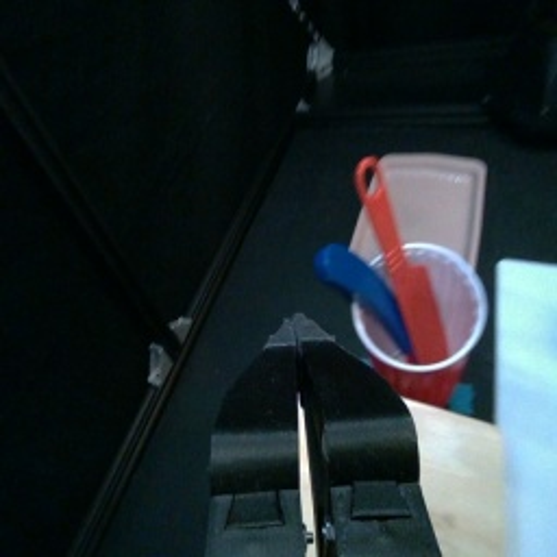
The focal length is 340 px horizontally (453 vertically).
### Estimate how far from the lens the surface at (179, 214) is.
42.9 cm

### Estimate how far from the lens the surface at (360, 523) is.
6.7 cm

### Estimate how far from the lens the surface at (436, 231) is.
43.5 cm

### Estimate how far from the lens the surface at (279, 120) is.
61.2 cm

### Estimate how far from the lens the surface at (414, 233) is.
44.2 cm

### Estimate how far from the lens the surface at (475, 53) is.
59.9 cm

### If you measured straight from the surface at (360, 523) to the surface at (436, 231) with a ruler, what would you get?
42.0 cm

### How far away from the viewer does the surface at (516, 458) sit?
28.5 cm

